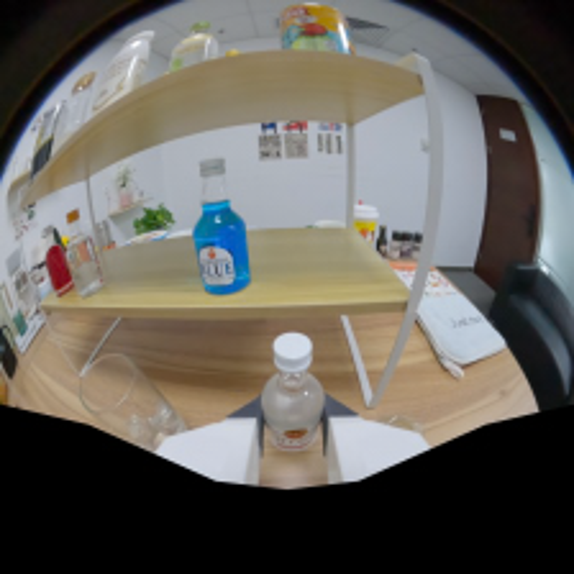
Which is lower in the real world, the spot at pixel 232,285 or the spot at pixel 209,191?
It's the spot at pixel 232,285.
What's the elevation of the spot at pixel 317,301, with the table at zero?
It's 15.9 cm up.
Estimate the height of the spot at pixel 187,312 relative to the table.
It's 15.5 cm up.
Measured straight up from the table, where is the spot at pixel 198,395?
Its height is 0.0 cm.
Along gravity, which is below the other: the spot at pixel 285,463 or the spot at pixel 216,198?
It's the spot at pixel 285,463.
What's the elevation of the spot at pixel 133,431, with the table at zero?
Its height is 11.0 cm.
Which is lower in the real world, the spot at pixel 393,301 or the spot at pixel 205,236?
It's the spot at pixel 393,301.
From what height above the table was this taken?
It's 24.7 cm up.
